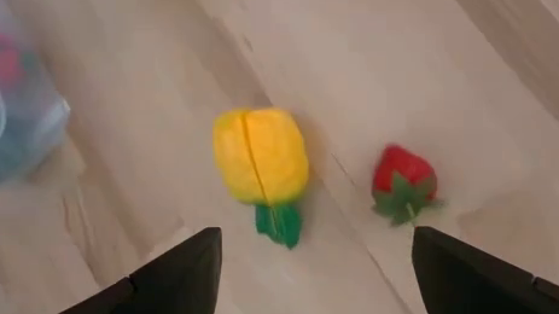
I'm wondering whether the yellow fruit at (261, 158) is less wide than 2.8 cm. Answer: no
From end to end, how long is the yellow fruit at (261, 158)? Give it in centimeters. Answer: ~6.8 cm
